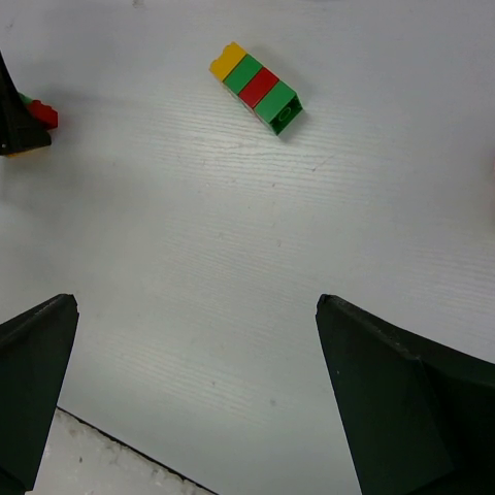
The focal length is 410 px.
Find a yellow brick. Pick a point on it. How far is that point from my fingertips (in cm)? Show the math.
Where the fingertips would meet: pixel (194, 302), depth ≈ 14.9 cm
Yellow brick: pixel (233, 54), depth ≈ 34.6 cm
Ahead = object depth - fingertip depth = 34.6 - 14.9 = 19.7 cm
Right of the fingertips ≈ 3.3 cm
Down from the fingertips ≈ -18.5 cm
Distance = √(ahead² + right² + down²) = √(19.7² + 3.3² + (-18.5)²) = 27.2 cm
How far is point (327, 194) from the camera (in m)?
0.331
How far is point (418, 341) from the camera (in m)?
0.095
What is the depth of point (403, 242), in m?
0.304
